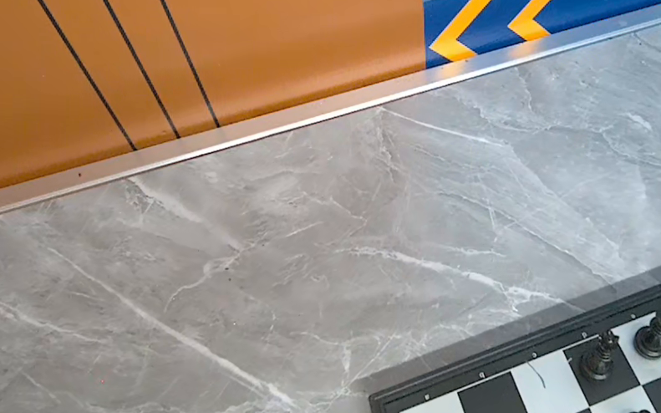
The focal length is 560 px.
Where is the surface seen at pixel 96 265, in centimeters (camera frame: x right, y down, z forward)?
(-16.3, 3.9, 46.0)

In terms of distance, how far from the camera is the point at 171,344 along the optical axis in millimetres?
413

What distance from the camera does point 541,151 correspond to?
1.457ft

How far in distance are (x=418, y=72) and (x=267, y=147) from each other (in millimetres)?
166

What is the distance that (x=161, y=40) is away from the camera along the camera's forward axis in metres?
0.473

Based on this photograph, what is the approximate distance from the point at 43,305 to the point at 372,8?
0.326m

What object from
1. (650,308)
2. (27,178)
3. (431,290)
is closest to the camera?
(650,308)

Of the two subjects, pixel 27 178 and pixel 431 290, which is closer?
pixel 431 290

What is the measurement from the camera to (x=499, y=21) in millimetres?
522

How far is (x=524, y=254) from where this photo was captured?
0.398m

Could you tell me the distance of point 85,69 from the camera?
481 millimetres

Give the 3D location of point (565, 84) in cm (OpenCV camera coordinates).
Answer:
(21.6, -10.6, 47.9)

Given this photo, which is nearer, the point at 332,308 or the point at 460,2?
the point at 332,308

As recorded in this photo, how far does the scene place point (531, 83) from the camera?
486 mm

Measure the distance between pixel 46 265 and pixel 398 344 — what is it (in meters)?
0.267

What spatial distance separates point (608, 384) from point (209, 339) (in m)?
0.263

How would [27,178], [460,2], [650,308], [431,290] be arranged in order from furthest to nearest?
1. [27,178]
2. [460,2]
3. [431,290]
4. [650,308]

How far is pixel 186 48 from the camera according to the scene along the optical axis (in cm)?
48.2

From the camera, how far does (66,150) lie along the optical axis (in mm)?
536

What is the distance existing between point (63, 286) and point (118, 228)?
0.170 feet

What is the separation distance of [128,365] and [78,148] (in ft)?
0.681

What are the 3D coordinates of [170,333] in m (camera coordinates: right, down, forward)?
(-0.102, 0.080, 0.419)

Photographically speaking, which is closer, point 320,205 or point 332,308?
point 332,308
